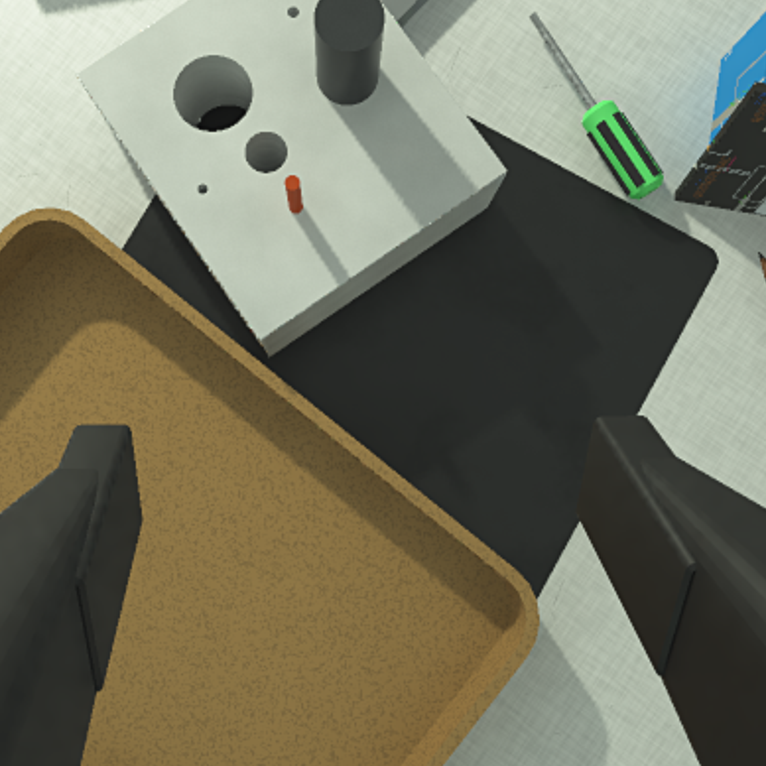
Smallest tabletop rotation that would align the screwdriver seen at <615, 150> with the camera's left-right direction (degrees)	59
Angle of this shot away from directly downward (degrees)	7
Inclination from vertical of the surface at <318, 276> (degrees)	90
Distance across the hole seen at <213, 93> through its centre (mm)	40
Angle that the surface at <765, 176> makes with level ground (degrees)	74
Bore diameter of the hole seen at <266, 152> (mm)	21
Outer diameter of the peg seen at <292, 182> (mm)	7
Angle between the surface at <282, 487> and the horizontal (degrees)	0
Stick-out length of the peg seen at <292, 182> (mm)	34
